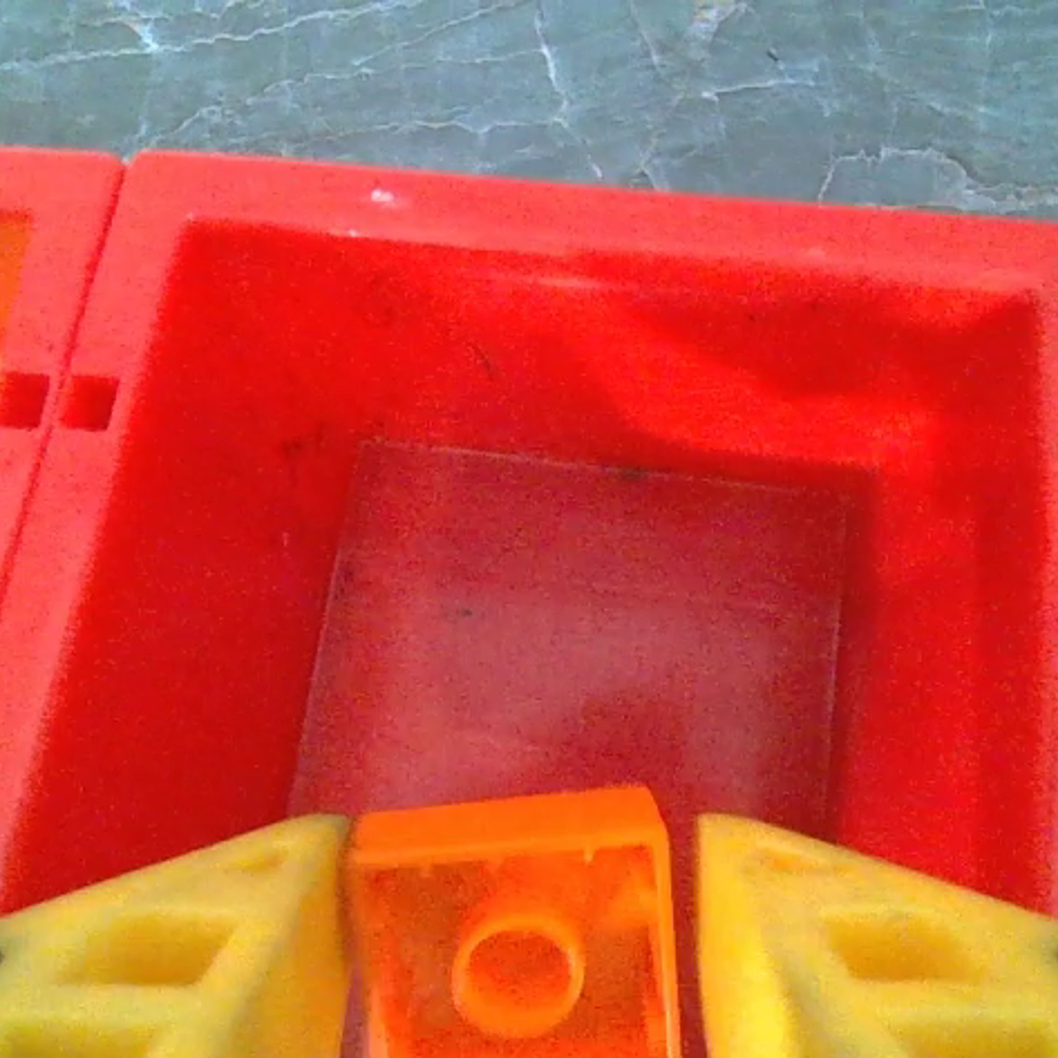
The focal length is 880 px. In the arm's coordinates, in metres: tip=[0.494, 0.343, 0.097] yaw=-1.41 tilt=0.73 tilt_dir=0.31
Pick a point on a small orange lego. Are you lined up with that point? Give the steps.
Small orange lego: at (515, 951)
Spot straight below the gripper: (526, 858)
Gap right in the picture: about -0.001 m
Gap up in the picture: about -0.009 m
Picture right, in the arm's axes = (cos(yaw), sin(yaw)) = (cos(-1.41), sin(-1.41)) = (0.160, -0.987)
Picture up, in the arm's axes = (-sin(yaw), cos(yaw)) = (0.987, 0.160)
Move = gap right * picture right + gap up * picture up = -0.001 * (0.160, -0.987) + (-0.009) * (0.987, 0.160) = (-0.009, 0.000) m
New position = tip + move = (0.494, 0.343) + (-0.009, 0.000) = (0.485, 0.343) m
Length of the move = sqrt((-0.009)^2 + 0.000^2) = 0.009 m
Lined up (within 0.02 m)? 0.009 < 0.02, so yes
